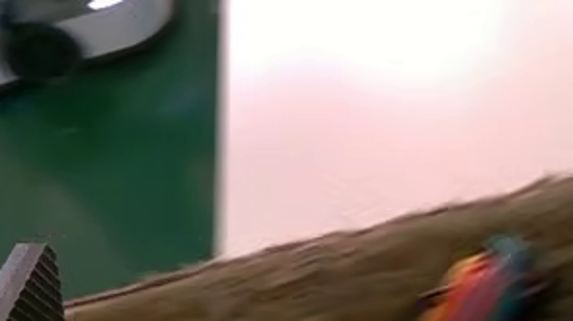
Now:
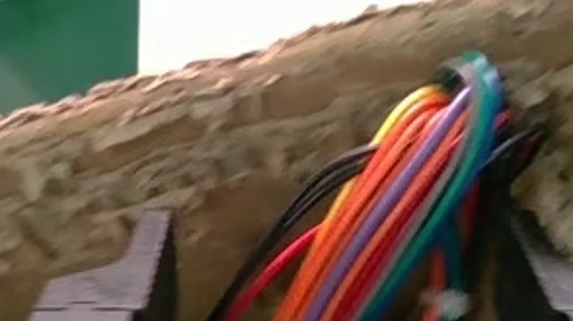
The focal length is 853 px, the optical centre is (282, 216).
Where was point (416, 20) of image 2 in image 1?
[474, 213]
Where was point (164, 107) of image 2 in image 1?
[312, 262]
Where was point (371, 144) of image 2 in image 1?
[446, 289]
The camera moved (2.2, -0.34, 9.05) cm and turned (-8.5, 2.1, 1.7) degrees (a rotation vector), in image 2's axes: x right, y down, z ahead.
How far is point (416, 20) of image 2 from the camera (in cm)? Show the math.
Same point in image 1: (474, 213)
Lens distortion: small
Corrected for the turn = (474, 213) rotated by (8.5, -2.1, -1.7) degrees = (441, 81)
Shift in y = 81 - 20 = 61 px
Pixels from centre = 81 - 216 = -135 px
Depth = (focal length * move down - pixels from centre * move ahead) / shift = (853 * (-0.34) - (-135) * 9.05) / 61 = (-290.02 - (-1221.75)) / 61 = 931.73 / 61 = 15.3 cm
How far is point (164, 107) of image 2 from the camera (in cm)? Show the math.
Same point in image 1: (312, 262)
Lens distortion: small
Corrected for the turn = (312, 262) rotated by (8.5, -2.1, -1.7) degrees = (280, 135)
Shift in x = 280 - 164 = 116 px
Pixels from centre = 280 - 282 = -2 px
Depth = (focal length * move right - pixels from centre * move ahead) / shift = (853 * 2.2 - (-2) * 9.05) / 116 = (1876.6 - (-18.1)) / 116 = 1894.7 / 116 = 16.3 cm
